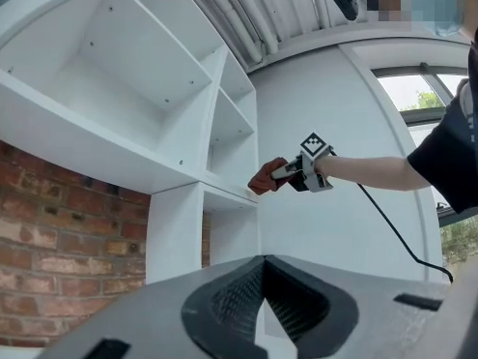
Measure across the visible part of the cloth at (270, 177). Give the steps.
True size ≈ 8.8 cm
Edges: (261, 166), (279, 188)
Size in pixels = √((279 - 261)² + (188 - 166)²) = 28 px
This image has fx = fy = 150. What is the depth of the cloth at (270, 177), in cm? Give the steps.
Depth = focal length · true size / size in pixels = 150 · 8.8 / 28 = 47.1 cm
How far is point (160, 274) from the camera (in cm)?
28.5
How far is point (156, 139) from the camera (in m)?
0.431
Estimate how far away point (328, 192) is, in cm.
76.1
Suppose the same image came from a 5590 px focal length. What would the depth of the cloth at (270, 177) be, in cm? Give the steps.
Depth = focal length · true size / size in pixels = 5590 · 8.8 / 28 = 1756.9 cm
